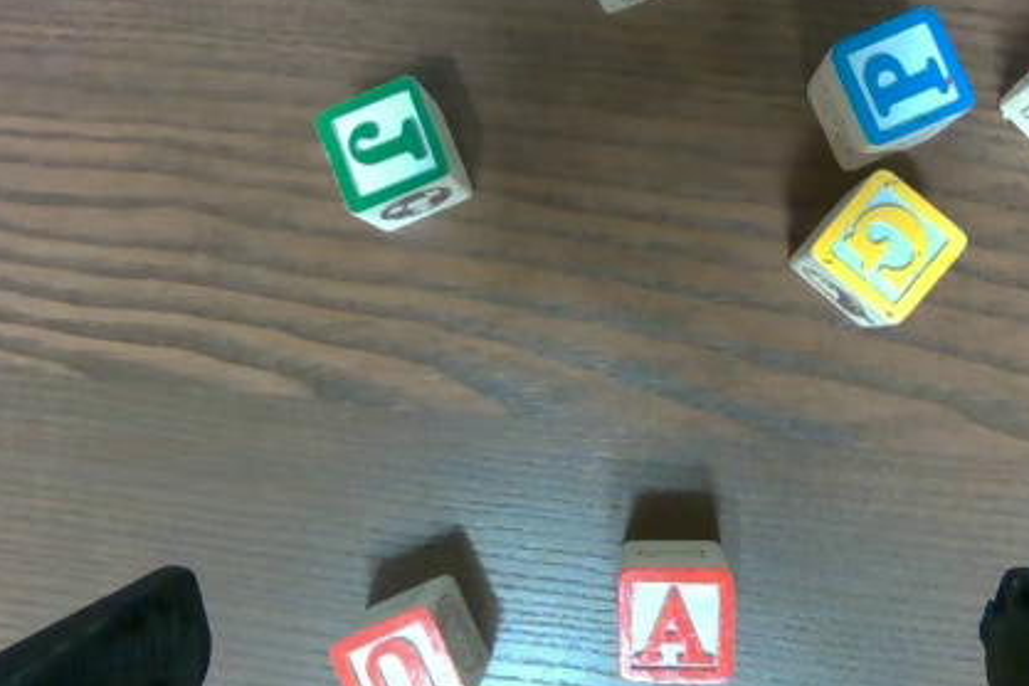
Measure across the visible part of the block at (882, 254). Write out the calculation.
Actual size ≈ 3.2 cm
Edge pixels: (831, 211), (927, 293)
Apparent size = √((927 - 831)² + (293 - 211)²) = 126 px
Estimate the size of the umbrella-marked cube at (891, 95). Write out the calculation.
Actual size ≈ 3.2 cm
Edge pixels: (863, 32), (913, 144)
Apparent size = √((913 - 863)² + (144 - 32)²) = 123 px
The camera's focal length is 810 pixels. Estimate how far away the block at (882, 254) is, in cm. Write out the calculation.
Depth = focal length × actual size / apparent size = 810 × 3.2 / 126 = 20.6 cm
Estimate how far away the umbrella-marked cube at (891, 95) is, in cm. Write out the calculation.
Depth = focal length × actual size / apparent size = 810 × 3.2 / 123 = 21.1 cm
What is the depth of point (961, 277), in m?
0.235
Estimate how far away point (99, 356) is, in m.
0.249
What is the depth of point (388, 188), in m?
0.214
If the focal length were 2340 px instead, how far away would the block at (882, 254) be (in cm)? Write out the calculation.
Depth = focal length × actual size / apparent size = 2340 × 3.2 / 126 = 59.4 cm
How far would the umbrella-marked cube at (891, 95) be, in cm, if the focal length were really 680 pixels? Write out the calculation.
Depth = focal length × actual size / apparent size = 680 × 3.2 / 123 = 17.7 cm
